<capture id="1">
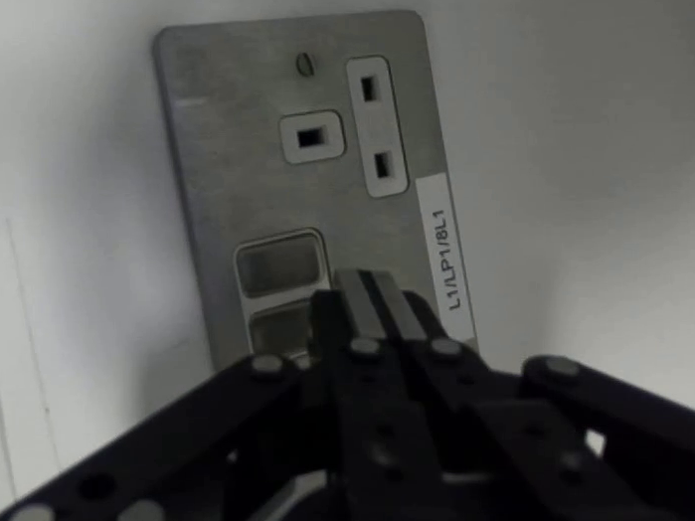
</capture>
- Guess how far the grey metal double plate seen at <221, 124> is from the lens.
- Approximately 17.2 cm.
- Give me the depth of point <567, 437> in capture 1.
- Approximately 10.2 cm.
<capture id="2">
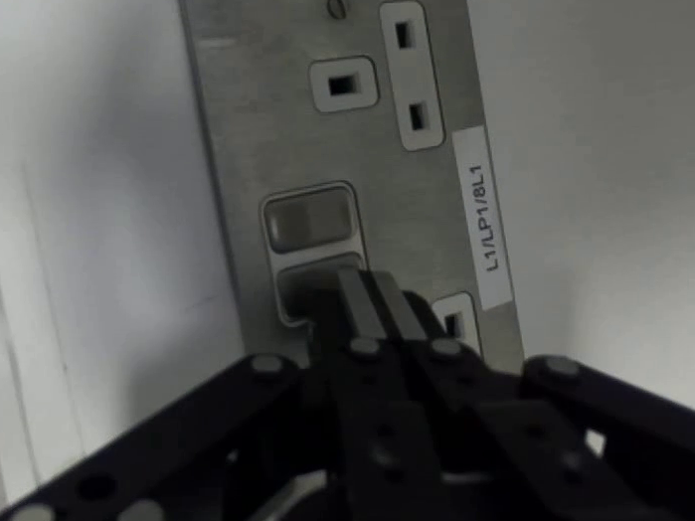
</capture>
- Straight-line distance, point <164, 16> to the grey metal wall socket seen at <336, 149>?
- Approximately 5.4 cm.
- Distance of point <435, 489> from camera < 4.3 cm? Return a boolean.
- False
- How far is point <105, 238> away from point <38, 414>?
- Approximately 4.0 cm.
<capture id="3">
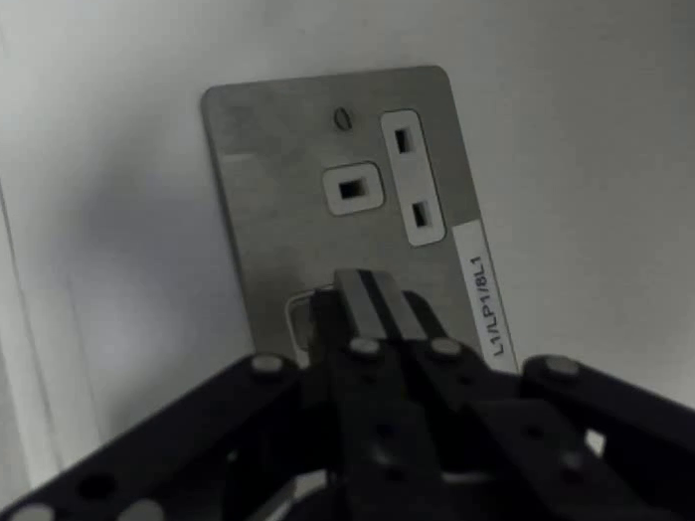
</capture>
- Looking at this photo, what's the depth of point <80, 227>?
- Approximately 14.8 cm.
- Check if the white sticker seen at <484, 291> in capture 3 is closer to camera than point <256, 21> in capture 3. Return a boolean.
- False
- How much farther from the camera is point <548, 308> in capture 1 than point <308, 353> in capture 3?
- 7.4 cm.
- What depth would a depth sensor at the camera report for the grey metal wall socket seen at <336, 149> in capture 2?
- Approximately 17.6 cm.
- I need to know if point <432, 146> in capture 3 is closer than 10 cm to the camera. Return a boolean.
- False
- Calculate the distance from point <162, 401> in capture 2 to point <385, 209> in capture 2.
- Approximately 7.6 cm.
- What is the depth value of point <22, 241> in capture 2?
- Approximately 13.4 cm.
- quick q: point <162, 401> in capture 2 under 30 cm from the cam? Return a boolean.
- True
